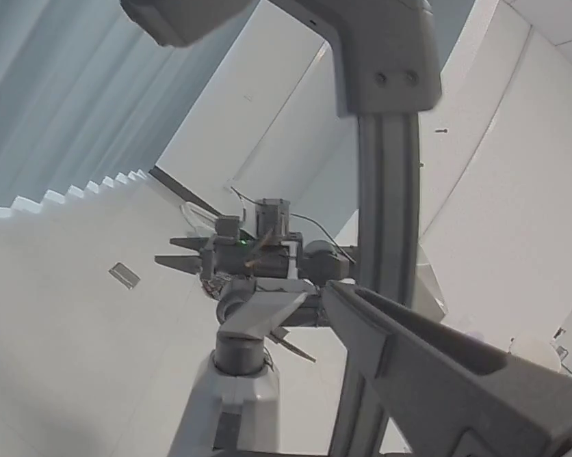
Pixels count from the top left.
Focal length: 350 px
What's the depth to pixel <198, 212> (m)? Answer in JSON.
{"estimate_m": 2.491}
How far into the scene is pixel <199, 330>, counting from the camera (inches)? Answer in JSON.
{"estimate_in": 56.8}
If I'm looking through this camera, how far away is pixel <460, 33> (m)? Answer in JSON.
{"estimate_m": 1.522}
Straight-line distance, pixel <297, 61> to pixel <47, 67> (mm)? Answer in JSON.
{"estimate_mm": 2102}
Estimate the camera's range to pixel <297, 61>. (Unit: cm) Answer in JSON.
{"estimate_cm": 249.7}
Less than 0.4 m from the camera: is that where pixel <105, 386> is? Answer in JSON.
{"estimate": false}
